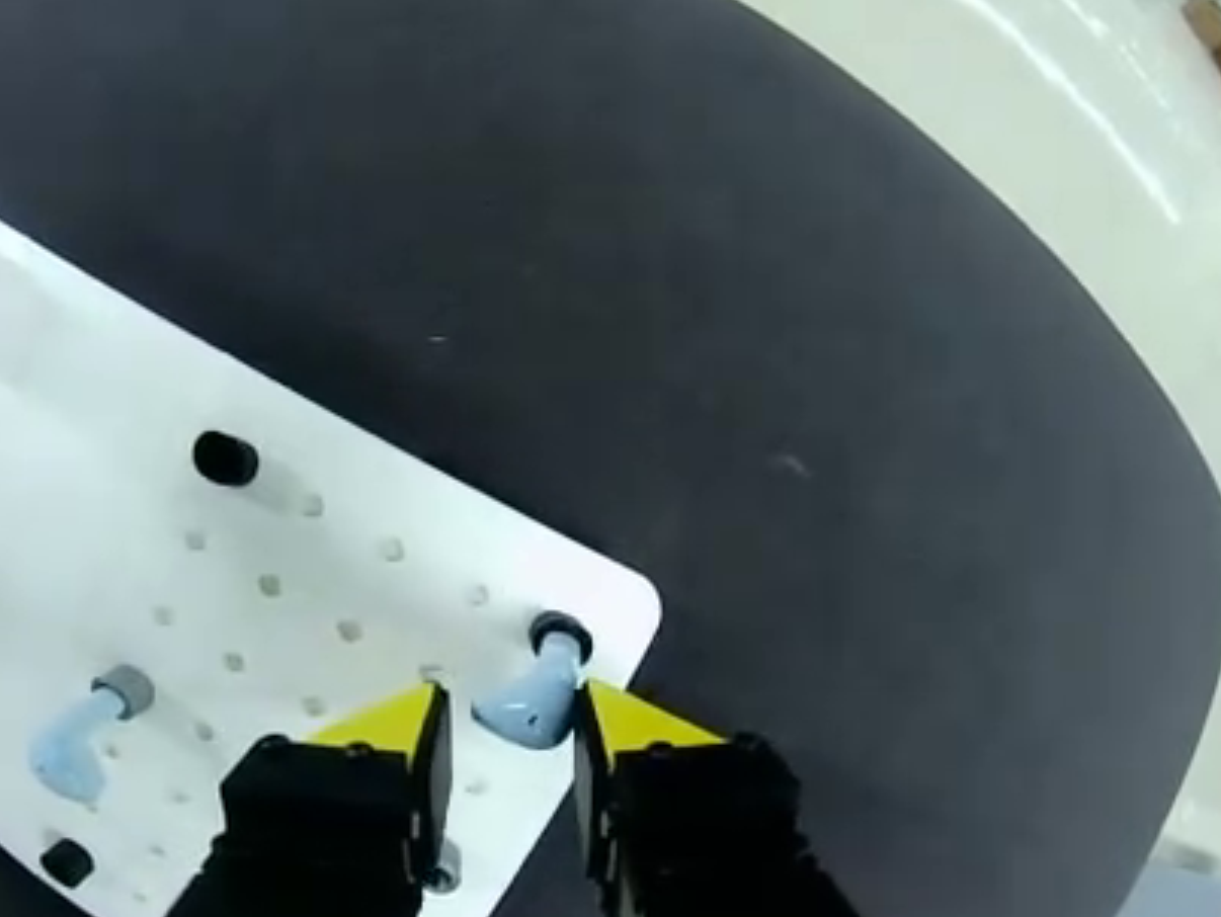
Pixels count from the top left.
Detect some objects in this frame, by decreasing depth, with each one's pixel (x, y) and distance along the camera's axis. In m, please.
- black cylindrical cap: [220, 456], 0.122 m
- black cylindrical cap: [68, 863], 0.106 m

